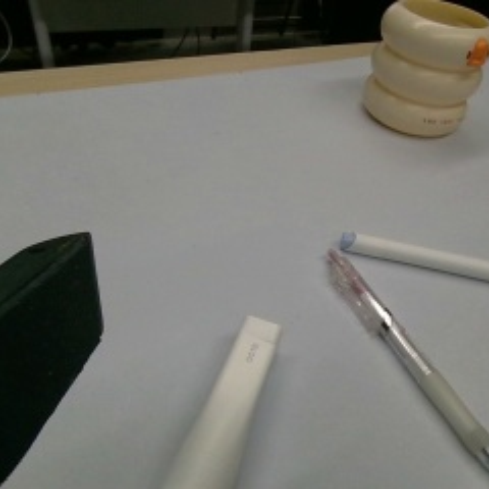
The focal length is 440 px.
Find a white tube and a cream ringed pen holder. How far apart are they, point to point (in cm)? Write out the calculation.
White tube: at (204, 467), depth ≈ 15.7 cm
Cream ringed pen holder: at (437, 45), depth ≈ 35.9 cm
Difference across the image ≈ 28.7 cm
Depth difference = 35.9 − 15.7 = 20.2 cm
Distance = √(difference across the image² + depth difference²) = √(28.7² + 20.2²) = 35.1 cm
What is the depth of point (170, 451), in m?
0.180
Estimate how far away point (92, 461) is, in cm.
17.3
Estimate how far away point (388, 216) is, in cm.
32.4
